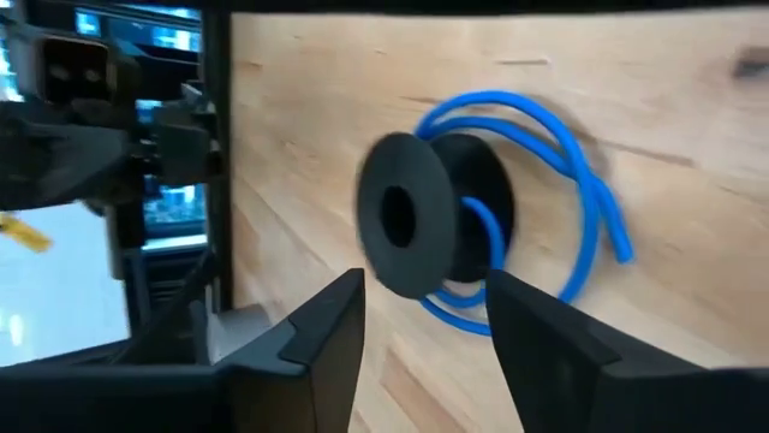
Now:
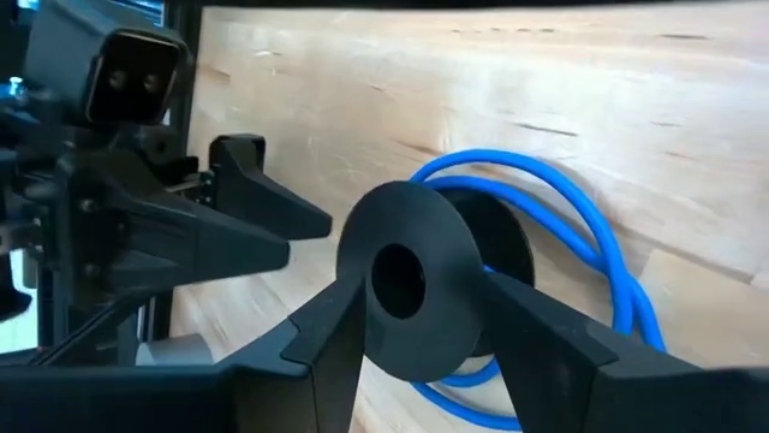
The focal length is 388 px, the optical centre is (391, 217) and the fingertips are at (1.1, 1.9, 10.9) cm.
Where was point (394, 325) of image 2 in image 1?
[398, 253]
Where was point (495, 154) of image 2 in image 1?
[479, 92]
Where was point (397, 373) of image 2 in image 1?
[403, 293]
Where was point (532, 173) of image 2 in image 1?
[510, 103]
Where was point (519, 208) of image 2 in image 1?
[506, 137]
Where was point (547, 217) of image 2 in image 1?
[528, 140]
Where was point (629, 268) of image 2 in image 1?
[595, 173]
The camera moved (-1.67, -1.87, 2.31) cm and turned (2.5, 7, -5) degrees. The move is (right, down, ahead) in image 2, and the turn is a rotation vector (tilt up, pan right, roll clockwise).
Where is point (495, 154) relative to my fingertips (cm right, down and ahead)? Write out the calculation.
Match in image 1: (479, 92)
Lens distortion: small
Without the rotation = (479, 92) rotated by (-2.5, -7, 5) degrees = (439, 119)
Parallax in x = 439 - 495 = -56 px
Pixels from centre = 439 - 391 = 48 px
Depth = (focal length * move right - pixels from centre * move ahead) / parallax = (388 * (-1.67) - 48 * 2.31) / (-56) = (-647.96 - 110.88) / (-56) = -758.84 / (-56) = 13.6 cm
Right of the camera = (x - centre x) * depth / focal length = (495 - 391) * 13.6 / 388 = 3.6 cm
Down from the camera = (y - centre y) * depth / focal length = (154 - 217) * 13.6 / 388 = -2.2 cm
Offset = (right, down, depth) - fingertips = (3.6, -2.2, 13.6) - (1.1, 1.9, 10.9) = (2.5, -4.1, 2.7) cm
Between the fingers? no
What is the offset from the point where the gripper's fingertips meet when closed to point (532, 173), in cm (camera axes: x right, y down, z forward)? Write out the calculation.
Match in image 1: (510, 103)
Lens distortion: small
Without the rotation = (510, 103) rotated by (-2.5, -7, 5) degrees = (467, 133)
Parallax in x = 467 - 532 = -65 px
Pixels from centre = 467 - 391 = 76 px
Depth = (focal length * move right - pixels from centre * move ahead) / parallax = (388 * (-1.67) - 76 * 2.31) / (-65) = (-647.96 - 175.56) / (-65) = -823.52 / (-65) = 12.7 cm
Right of the camera = (x - centre x) * depth / focal length = (532 - 391) * 12.7 / 388 = 4.6 cm
Down from the camera = (y - centre y) * depth / focal length = (173 - 217) * 12.7 / 388 = -1.4 cm
Offset = (right, down, depth) - fingertips = (4.6, -1.4, 12.7) - (1.1, 1.9, 10.9) = (3.5, -3.3, 1.8) cm
Between the fingers? no
